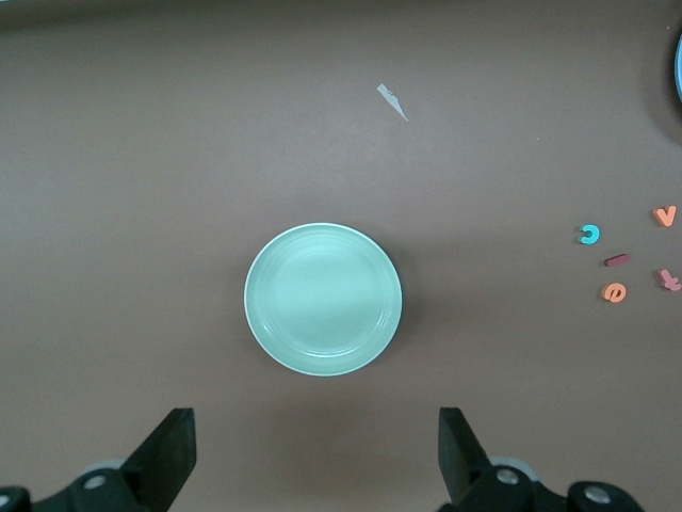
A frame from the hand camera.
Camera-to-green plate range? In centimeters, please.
53.6
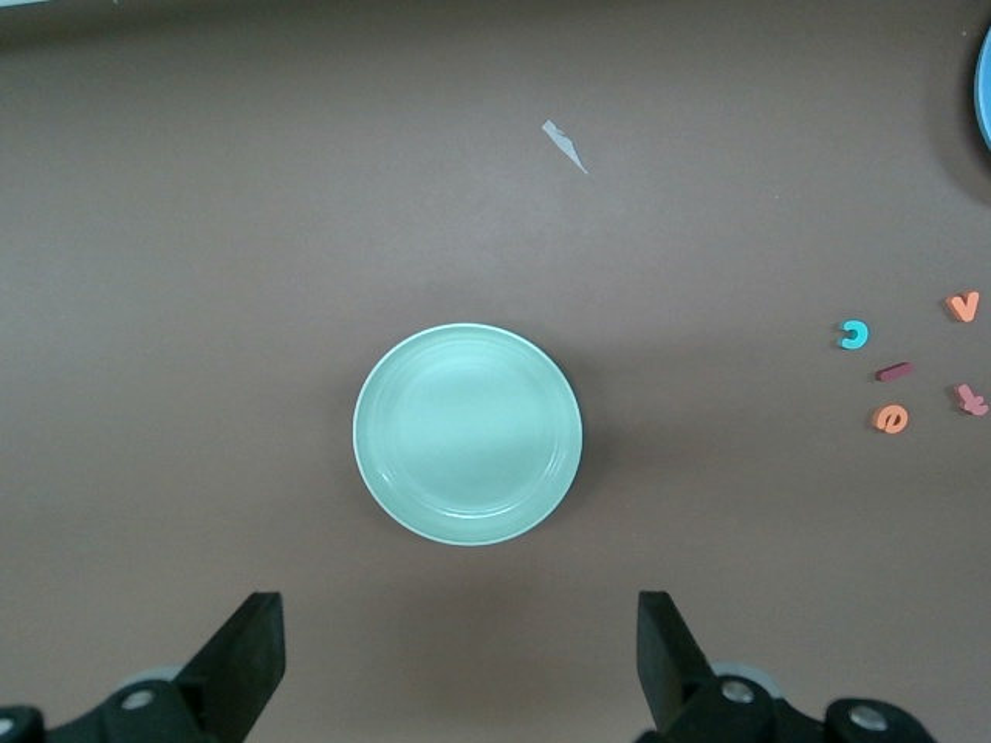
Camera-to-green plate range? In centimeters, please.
53.3
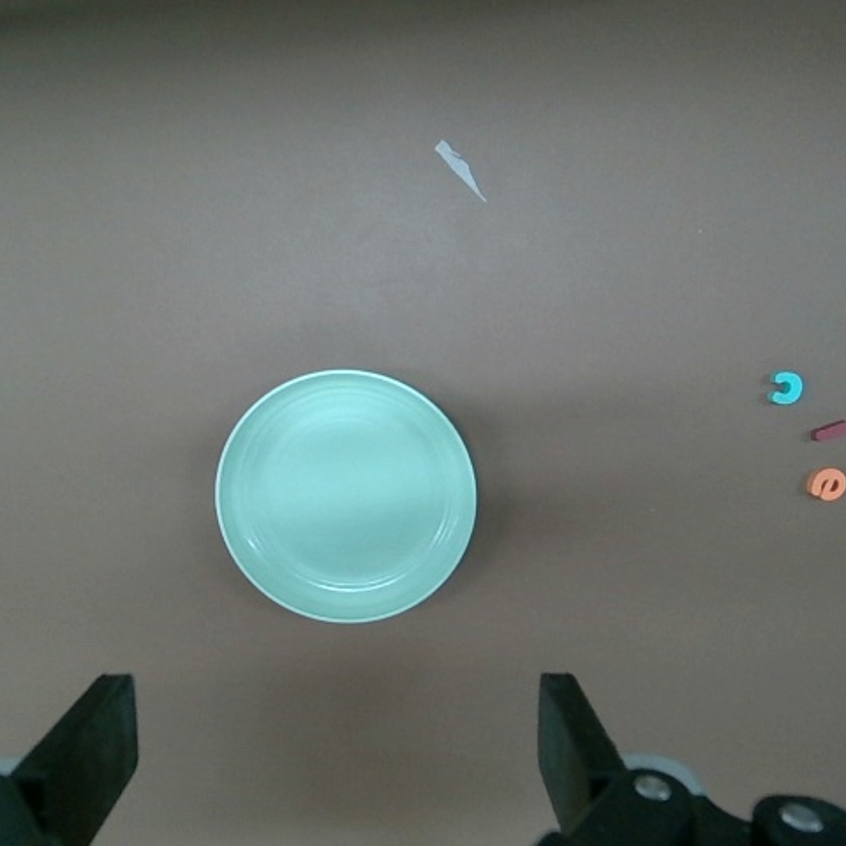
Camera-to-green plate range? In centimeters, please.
53.4
